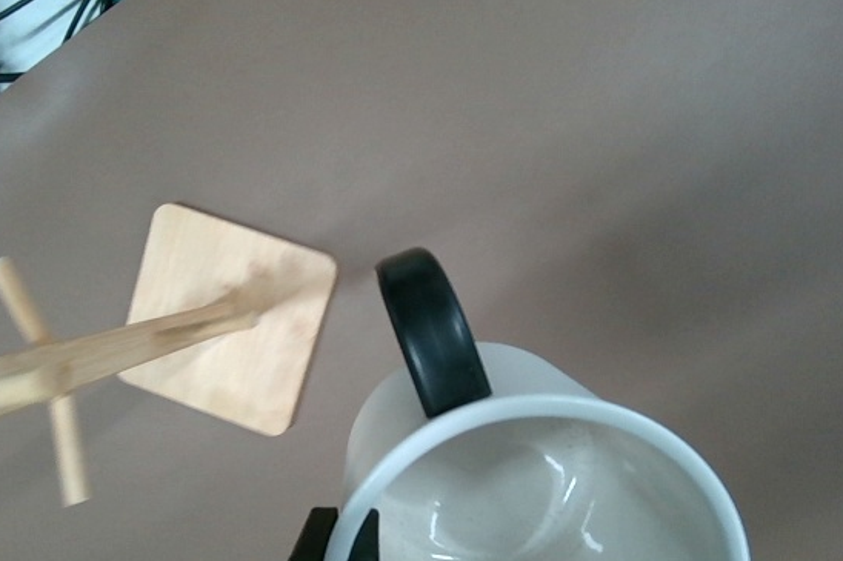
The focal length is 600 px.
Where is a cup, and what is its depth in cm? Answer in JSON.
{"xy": [511, 483], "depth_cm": 21.4}
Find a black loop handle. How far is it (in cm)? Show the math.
Location: (425, 311)
Endpoints: (404, 253), (459, 404)
Apparent size = √((459 - 404)² + (404 - 253)²) = 161 px
Physical size ≈ 3.7 cm
Distance from the camera = focal length · physical size / apparent size = 600 · 3.7 / 161 = 13.8 cm
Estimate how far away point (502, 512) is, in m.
0.215
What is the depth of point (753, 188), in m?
0.442
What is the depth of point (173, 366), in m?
0.516
